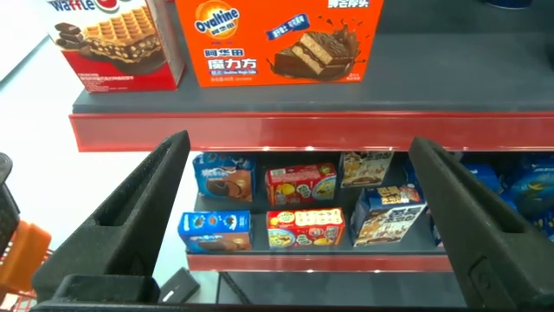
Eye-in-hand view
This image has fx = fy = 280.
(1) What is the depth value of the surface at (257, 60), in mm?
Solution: 266 millimetres
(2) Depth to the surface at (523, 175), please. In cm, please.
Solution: 57.7 centimetres
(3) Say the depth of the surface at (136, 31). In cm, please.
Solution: 24.2 centimetres
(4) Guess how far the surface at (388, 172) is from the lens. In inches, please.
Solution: 26.2 inches
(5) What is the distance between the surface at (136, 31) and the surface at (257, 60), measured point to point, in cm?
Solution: 10.5 centimetres
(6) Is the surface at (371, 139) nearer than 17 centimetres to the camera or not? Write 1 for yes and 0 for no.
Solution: 0
